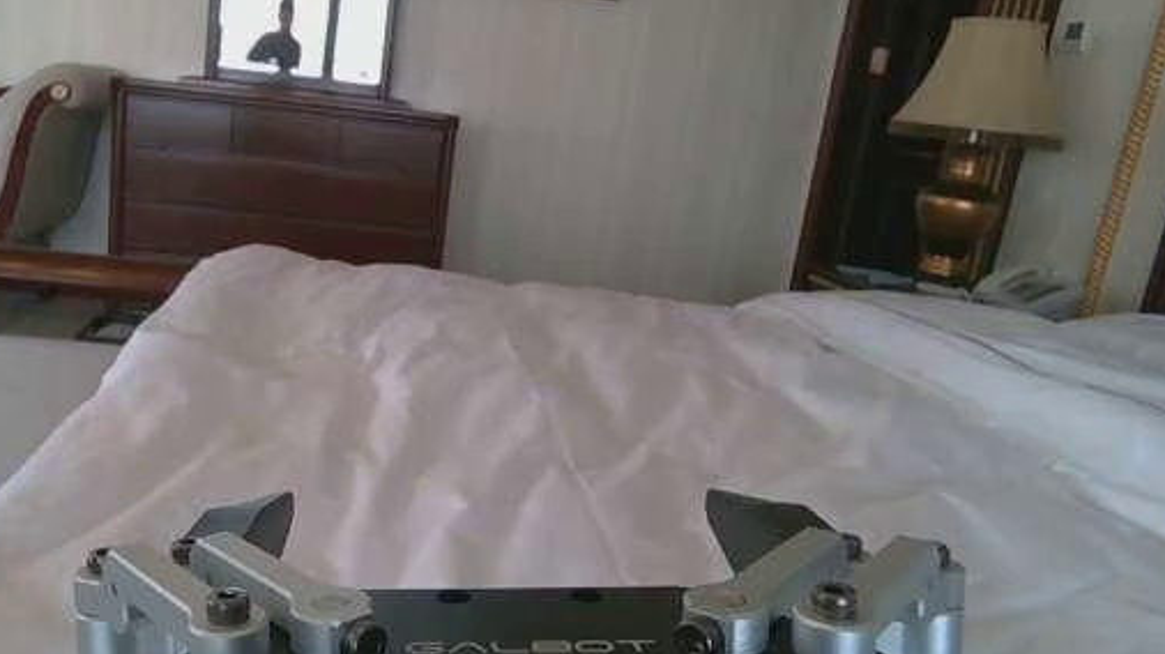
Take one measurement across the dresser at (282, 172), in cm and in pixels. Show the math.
Real span: about 113.2 cm
Endpoints: (114, 167), (450, 178)
Apparent span = sqrt((450 - 114)^2 + (178 - 167)^2) = 336 px
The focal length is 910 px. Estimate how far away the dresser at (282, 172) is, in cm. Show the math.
Distance = focal length * real span / apparent span = 910 * 113.2 / 336 = 306.6 cm
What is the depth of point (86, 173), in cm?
331.2
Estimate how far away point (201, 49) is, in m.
3.437
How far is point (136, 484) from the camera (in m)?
0.687
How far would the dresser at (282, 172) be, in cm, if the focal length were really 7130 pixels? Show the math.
Distance = focal length * real span / apparent span = 7130 * 113.2 / 336 = 2402.1 cm
